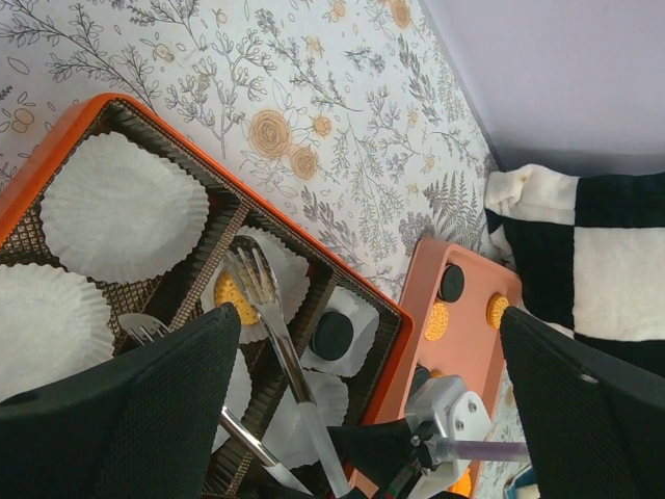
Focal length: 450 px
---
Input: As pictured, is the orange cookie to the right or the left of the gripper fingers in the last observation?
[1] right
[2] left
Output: 1
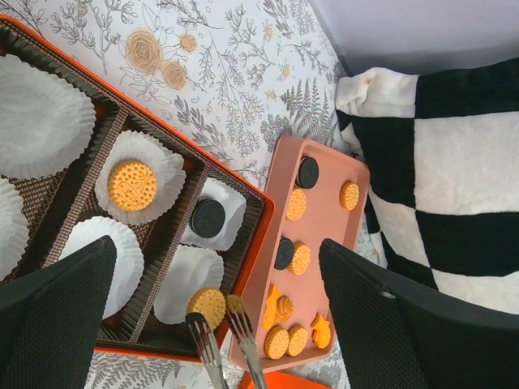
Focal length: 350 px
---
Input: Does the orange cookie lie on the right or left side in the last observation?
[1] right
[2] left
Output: 2
